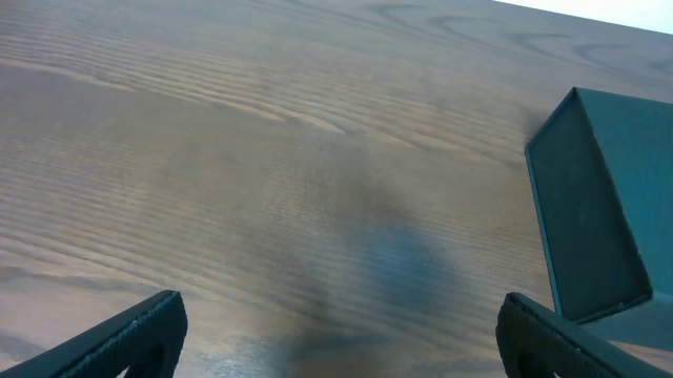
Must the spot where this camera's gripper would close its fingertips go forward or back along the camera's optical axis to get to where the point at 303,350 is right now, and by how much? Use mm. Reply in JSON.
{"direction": "forward", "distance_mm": 130}

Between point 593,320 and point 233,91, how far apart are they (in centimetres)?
36.1

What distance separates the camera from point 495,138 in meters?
0.356

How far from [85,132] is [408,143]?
0.302 metres

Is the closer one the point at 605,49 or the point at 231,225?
the point at 231,225

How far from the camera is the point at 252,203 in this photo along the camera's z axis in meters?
0.284

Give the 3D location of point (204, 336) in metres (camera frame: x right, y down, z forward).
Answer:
(-0.089, 0.097, 0.223)

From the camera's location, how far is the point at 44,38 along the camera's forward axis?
376 millimetres

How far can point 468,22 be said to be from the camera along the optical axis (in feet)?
1.598

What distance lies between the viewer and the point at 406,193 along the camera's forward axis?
0.305m

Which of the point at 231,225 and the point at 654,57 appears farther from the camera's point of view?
the point at 654,57

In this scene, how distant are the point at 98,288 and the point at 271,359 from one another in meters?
0.131

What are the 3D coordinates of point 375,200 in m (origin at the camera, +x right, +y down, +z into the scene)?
(0.031, 0.009, 0.298)

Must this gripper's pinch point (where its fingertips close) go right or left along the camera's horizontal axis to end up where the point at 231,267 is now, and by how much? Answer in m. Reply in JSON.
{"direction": "left", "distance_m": 0.079}

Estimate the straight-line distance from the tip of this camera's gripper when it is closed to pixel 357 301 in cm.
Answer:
15.9

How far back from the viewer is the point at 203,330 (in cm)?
22.5

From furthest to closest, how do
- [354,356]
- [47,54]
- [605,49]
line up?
[605,49] → [47,54] → [354,356]

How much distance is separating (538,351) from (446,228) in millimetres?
217

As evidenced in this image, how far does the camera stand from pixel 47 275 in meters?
0.235

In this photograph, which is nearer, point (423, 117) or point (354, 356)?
point (354, 356)

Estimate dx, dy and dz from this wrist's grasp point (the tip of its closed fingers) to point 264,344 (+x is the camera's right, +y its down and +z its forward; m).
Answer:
(-0.049, 0.069, 0.129)

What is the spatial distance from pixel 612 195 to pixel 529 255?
0.267 ft

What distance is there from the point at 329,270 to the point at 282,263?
0.118ft

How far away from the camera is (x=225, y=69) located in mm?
377

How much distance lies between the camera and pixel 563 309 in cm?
24.8

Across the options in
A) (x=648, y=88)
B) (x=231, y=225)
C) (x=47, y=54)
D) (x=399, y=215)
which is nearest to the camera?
(x=231, y=225)

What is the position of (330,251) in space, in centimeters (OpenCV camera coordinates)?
(-0.7, 4.8, 26.7)
